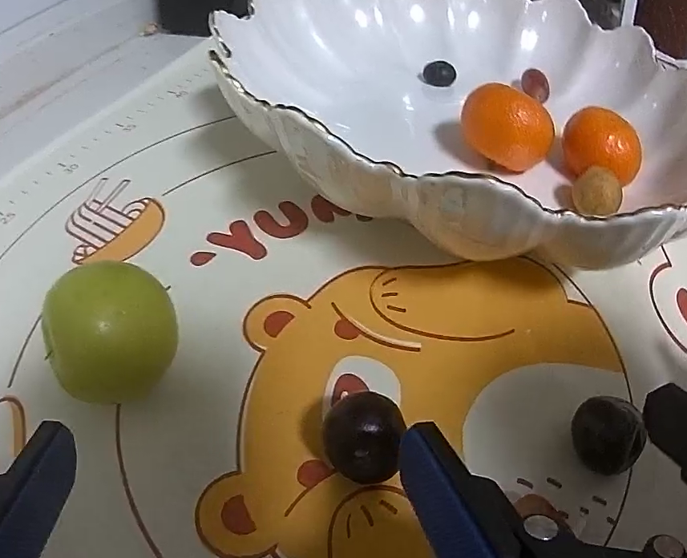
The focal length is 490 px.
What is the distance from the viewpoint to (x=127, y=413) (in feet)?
0.515

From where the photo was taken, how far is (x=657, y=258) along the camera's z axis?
22.2 cm

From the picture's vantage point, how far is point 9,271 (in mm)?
199

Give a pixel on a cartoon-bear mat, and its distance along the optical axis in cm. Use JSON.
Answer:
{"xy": [161, 553], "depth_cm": 12.6}

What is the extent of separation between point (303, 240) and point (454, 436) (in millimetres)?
108

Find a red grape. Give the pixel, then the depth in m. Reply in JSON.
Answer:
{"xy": [534, 80], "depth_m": 0.293}

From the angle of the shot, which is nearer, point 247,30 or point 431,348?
point 431,348

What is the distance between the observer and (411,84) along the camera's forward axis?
306 mm

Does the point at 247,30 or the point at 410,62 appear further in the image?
the point at 410,62

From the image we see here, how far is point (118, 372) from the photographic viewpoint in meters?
0.137

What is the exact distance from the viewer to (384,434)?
0.136 meters

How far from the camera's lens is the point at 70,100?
0.319m

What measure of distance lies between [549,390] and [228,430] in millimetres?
118

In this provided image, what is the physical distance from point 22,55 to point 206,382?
329mm

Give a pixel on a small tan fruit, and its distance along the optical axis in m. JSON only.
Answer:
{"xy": [598, 192], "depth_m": 0.205}

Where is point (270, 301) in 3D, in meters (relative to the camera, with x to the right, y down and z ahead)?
(-0.029, 0.009, 0.194)

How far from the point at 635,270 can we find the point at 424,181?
0.144 meters

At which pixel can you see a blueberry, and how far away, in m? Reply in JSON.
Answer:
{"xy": [438, 74], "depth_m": 0.300}

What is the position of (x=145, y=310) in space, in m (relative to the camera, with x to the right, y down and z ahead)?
(-0.061, 0.010, 0.144)

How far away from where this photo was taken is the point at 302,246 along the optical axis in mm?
215

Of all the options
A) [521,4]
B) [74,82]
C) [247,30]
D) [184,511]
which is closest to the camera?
[184,511]
